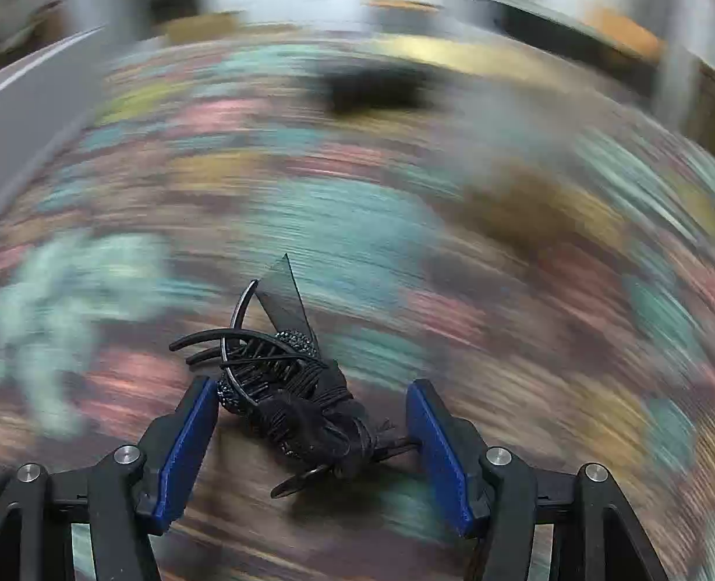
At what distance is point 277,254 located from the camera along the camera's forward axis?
0.174m

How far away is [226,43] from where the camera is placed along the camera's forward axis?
16.85 inches

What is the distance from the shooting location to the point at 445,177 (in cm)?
21.8

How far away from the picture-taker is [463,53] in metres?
0.353

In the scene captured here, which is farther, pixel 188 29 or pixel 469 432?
pixel 188 29

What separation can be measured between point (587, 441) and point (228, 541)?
147mm

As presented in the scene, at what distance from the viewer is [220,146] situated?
0.235 meters

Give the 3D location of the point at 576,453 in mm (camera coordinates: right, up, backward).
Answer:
(94, -67, -119)

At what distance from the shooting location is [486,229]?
0.192 metres

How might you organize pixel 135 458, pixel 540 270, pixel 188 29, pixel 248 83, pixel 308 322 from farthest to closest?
pixel 188 29 > pixel 248 83 > pixel 540 270 > pixel 308 322 > pixel 135 458

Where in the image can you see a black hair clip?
(294,400)

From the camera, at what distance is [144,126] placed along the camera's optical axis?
0.261m

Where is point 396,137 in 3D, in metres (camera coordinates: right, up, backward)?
(0.031, 0.111, -0.246)

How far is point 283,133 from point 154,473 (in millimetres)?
243

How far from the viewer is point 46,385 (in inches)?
4.72

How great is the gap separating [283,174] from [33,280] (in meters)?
0.176

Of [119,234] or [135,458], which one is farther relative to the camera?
[119,234]

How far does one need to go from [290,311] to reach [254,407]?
0.175 ft
